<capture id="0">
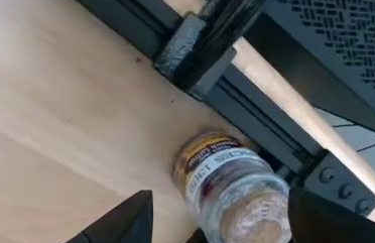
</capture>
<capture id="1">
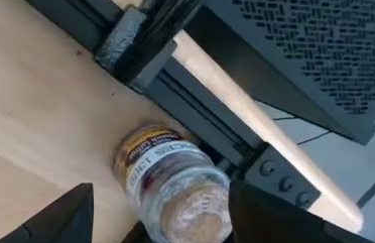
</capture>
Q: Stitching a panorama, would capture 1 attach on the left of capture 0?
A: No
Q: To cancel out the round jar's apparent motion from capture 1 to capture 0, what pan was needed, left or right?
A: Right
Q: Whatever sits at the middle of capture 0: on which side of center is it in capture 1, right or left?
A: Left
